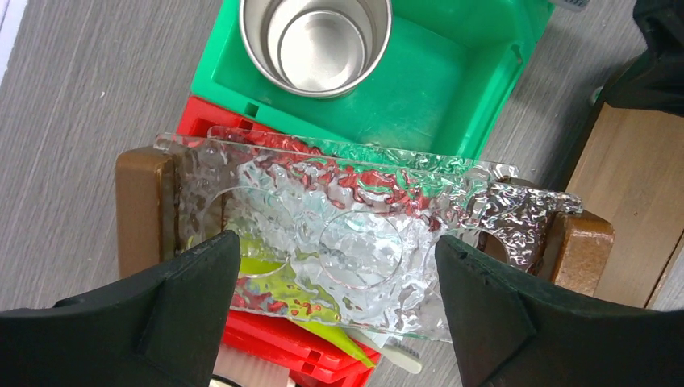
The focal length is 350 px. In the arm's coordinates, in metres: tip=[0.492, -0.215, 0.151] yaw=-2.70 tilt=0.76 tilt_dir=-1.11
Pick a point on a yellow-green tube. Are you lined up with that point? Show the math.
Yellow-green tube: pixel (347, 346)
Where the gripper would land if lowered straight down: (335, 237)
Error right in the picture ~ 0.004 m
Error up in the picture ~ -0.080 m
Picture right, in the arm's axes = (cos(yaw), sin(yaw)) = (cos(-2.70), sin(-2.70)) = (-0.904, -0.427)
Picture up, in the arm's axes = (-sin(yaw), cos(yaw)) = (0.427, -0.904)
Move = error right * picture right + error up * picture up = 0.004 * (-0.904, -0.427) + (-0.080) * (0.427, -0.904) = (-0.038, 0.071) m
Target = tip + move = (0.492, -0.215) + (-0.038, 0.071) = (0.454, -0.144) m
Distance to move = sqrt((-0.038)**2 + 0.071**2) = 0.081 m
Lined up (within 0.02 m)? 0.081 >= 0.02, so no
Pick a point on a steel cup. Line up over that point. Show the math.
Steel cup: pixel (314, 41)
Where the gripper would land if lowered straight down: (335, 237)
Error right in the picture ~ -0.020 m
Error up in the picture ~ 0.118 m
Picture right, in the arm's axes = (cos(yaw), sin(yaw)) = (cos(-2.70), sin(-2.70)) = (-0.904, -0.427)
Picture up, in the arm's axes = (-sin(yaw), cos(yaw)) = (0.427, -0.904)
Move = error right * picture right + error up * picture up = -0.020 * (-0.904, -0.427) + 0.118 * (0.427, -0.904) = (0.068, -0.098) m
Target = tip + move = (0.492, -0.215) + (0.068, -0.098) = (0.560, -0.313) m
Distance to move = sqrt(0.068**2 + (-0.098)**2) = 0.119 m
Lined up before moving (within 0.02 m)? 0.119 >= 0.02, so no
